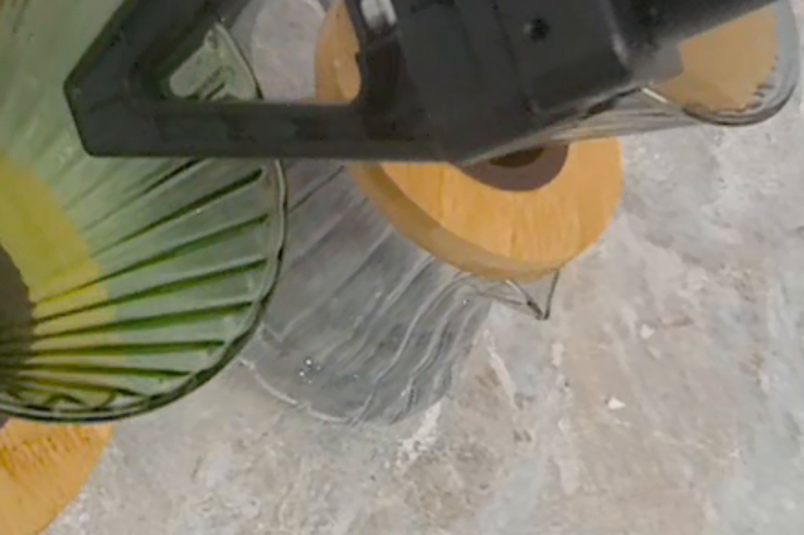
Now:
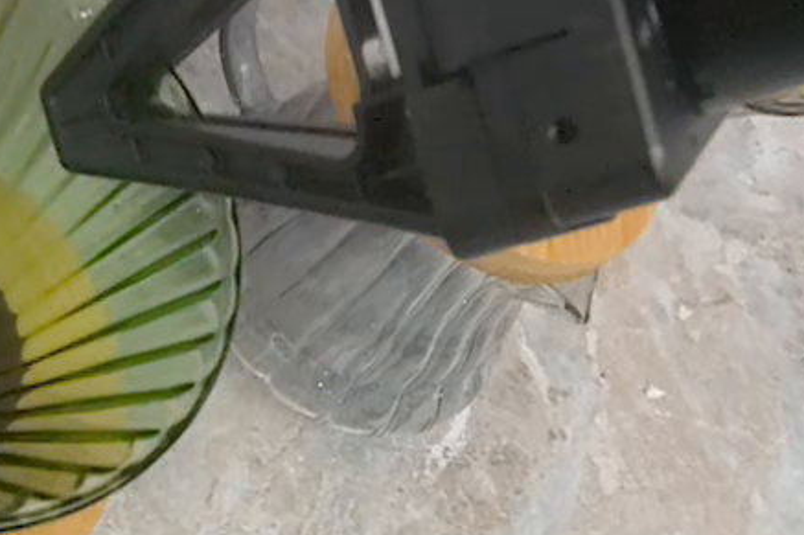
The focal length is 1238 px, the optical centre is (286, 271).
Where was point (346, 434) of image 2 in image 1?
[324, 422]
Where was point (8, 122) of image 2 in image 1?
[31, 96]
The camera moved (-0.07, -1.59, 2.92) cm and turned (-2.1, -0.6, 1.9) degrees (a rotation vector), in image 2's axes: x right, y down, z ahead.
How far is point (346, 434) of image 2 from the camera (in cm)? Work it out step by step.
In image 1: (324, 422)
Lens distortion: small, but non-square pixels can throw off triangulation
Estimated depth: about 39.0 cm
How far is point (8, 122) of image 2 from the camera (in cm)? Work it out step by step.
In image 1: (31, 96)
Lens distortion: small, but non-square pixels can throw off triangulation
Estimated depth: about 22.2 cm
